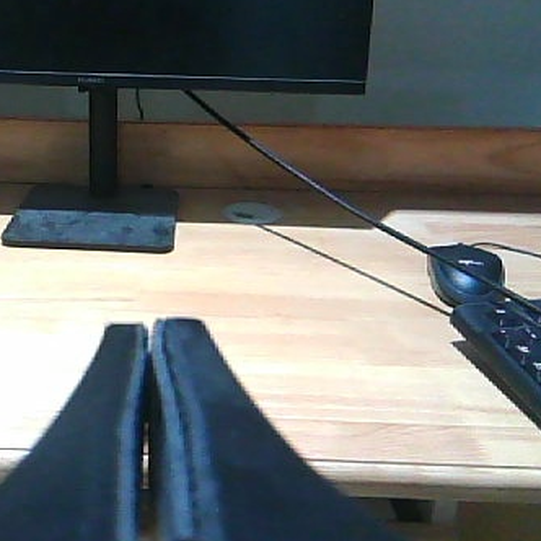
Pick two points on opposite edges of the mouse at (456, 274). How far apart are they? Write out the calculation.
Real size: about 6.1 cm
Edge pixels: (431, 279), (501, 267)
Apparent size = sqrt((501 - 431)^2 + (279 - 267)^2) = 71 px
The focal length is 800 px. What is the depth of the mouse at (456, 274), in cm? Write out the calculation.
Distance = focal length * real size / apparent size = 800 * 6.1 / 71 = 68.7 cm
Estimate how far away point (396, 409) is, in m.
0.56
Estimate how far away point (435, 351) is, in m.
0.64
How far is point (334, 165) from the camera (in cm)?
99.0
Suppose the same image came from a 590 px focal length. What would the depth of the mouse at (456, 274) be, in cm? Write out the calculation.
Distance = focal length * real size / apparent size = 590 * 6.1 / 71 = 50.7 cm
